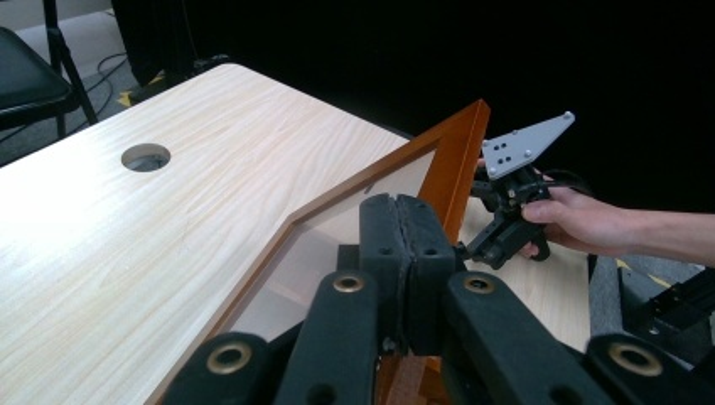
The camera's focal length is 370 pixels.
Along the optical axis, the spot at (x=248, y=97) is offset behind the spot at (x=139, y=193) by 16.4 centimetres.
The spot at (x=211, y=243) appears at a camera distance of 35.6 centimetres.
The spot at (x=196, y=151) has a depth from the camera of 43.8 centimetres.
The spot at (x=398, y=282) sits 8.1 centimetres from the camera.
